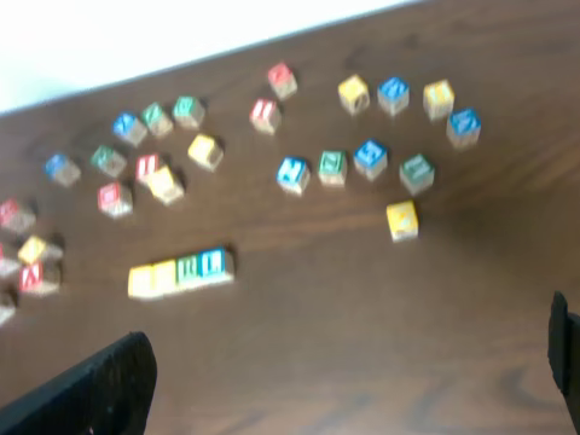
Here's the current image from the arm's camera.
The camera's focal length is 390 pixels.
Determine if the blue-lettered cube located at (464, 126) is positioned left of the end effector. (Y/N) N.
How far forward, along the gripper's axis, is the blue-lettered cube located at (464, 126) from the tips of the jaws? 15.8 in.
